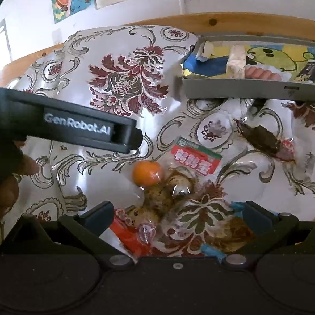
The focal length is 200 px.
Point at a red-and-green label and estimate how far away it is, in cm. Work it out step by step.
Location: (197, 157)
Edge pixels: (174, 145), (216, 168)
Apparent size = √((216 - 174)² + (168 - 145)²) = 48 px
Real size ≈ 6.0 cm
Distance = focal length × real size / apparent size = 200 × 6.0 / 48 = 25.0 cm
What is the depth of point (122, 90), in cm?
31.6
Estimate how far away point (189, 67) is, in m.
0.322
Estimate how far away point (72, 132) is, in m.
0.085
